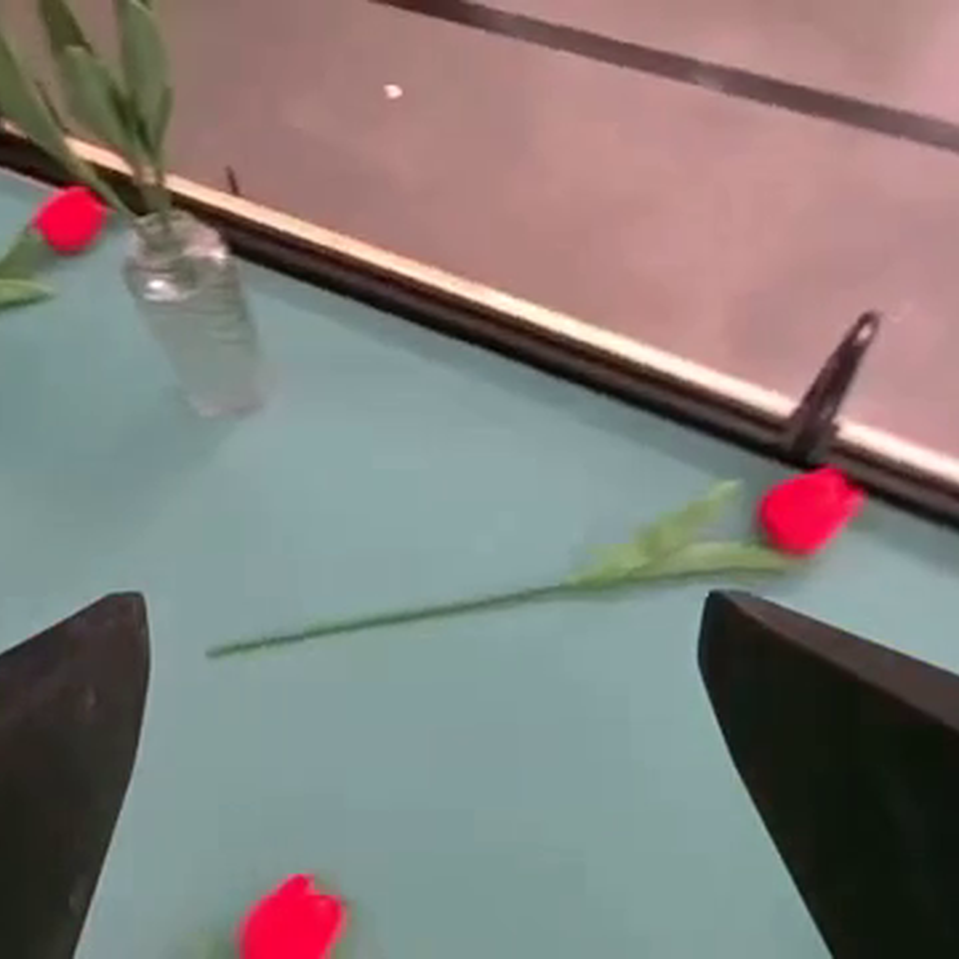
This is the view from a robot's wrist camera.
Is the green leaf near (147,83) closer to the image's right edge than to its left edge?
Answer:
no
Say someone nudges the green leaf straight toward the middle of the picture. Would it slide right or left?
Answer:
right
